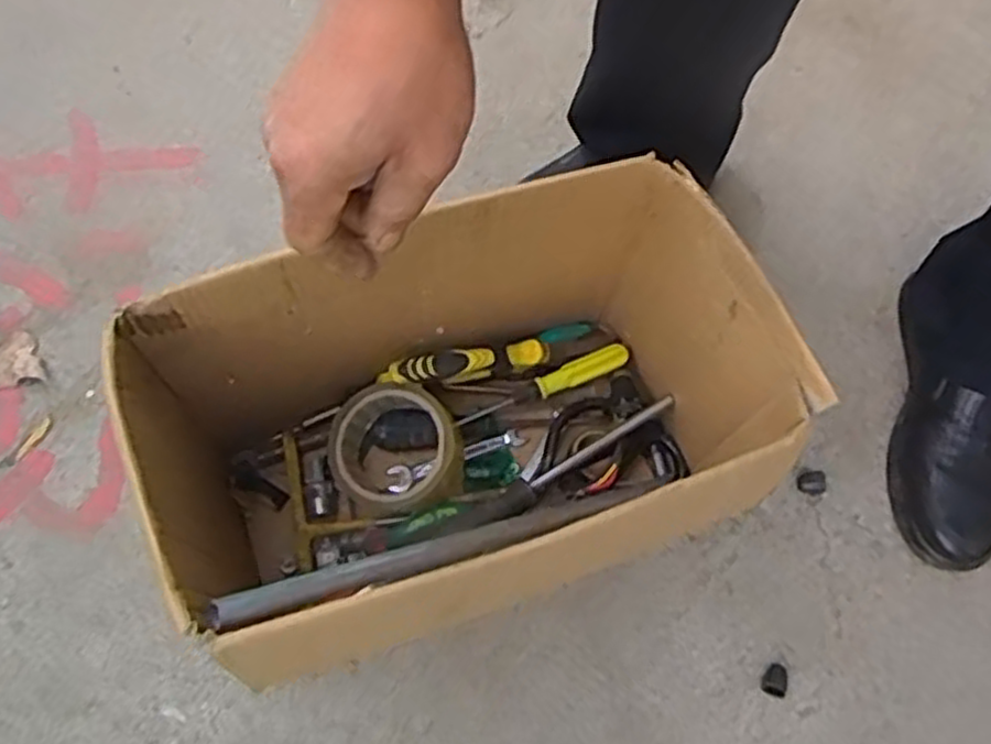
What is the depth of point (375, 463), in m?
0.613
